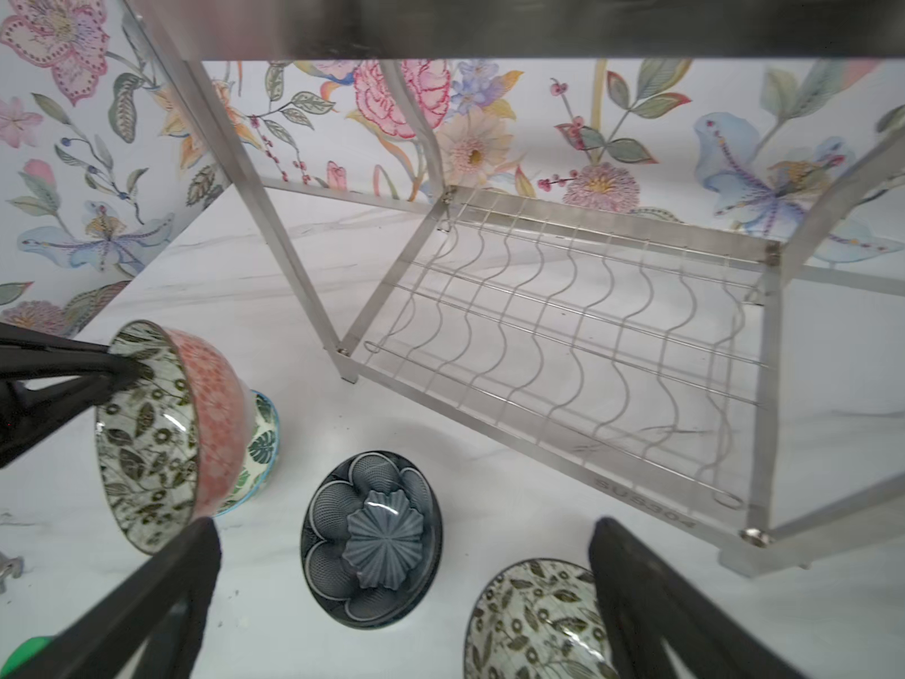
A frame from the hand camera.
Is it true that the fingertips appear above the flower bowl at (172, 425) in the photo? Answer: no
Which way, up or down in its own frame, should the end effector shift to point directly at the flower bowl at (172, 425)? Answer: down
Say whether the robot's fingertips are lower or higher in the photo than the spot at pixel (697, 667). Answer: higher
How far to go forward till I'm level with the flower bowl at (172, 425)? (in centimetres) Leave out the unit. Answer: 13.9
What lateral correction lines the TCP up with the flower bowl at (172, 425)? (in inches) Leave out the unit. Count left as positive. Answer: +6.0
